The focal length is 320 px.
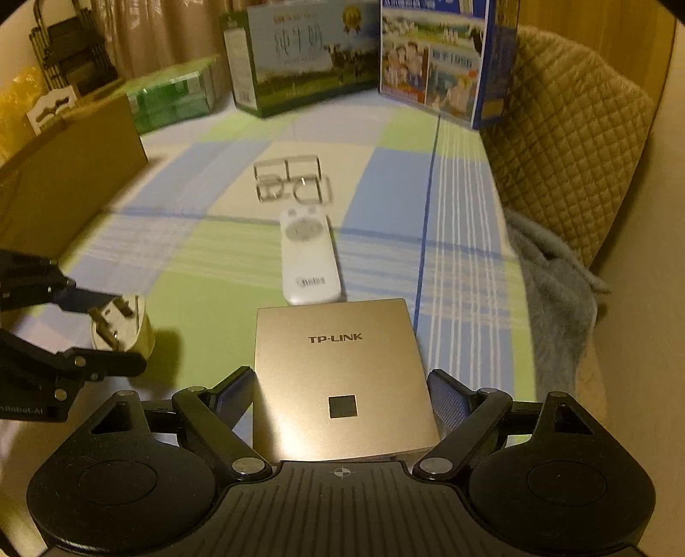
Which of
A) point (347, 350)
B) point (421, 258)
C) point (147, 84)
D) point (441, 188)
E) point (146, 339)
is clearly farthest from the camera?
point (147, 84)

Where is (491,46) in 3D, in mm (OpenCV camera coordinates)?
(214, -356, 314)

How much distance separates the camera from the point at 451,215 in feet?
0.974

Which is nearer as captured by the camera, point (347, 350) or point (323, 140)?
point (347, 350)

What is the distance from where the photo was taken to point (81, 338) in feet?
0.716

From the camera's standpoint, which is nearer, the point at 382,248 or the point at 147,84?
the point at 382,248

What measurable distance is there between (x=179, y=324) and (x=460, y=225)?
0.263 meters

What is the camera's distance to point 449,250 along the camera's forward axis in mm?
267

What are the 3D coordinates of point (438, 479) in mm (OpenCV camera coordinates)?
(19, 36, 54)

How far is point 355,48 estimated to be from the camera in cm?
46.7

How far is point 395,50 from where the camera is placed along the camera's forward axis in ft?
1.434

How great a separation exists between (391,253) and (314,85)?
41.3 centimetres

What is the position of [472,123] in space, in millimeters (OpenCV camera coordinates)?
(206, -272, 421)

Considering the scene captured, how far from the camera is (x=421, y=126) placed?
1.417 ft

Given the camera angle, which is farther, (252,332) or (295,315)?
(252,332)

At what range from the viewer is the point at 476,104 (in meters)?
0.394

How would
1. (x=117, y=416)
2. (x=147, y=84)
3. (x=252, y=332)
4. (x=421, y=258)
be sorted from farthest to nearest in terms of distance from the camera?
(x=147, y=84)
(x=421, y=258)
(x=252, y=332)
(x=117, y=416)

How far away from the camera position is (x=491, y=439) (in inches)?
2.84

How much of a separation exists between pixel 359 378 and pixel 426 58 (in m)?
0.518

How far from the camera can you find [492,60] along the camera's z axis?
1.104 feet

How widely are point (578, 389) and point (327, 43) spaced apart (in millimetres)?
789

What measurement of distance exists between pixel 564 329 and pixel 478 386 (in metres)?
0.452

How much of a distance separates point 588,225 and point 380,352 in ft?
2.306
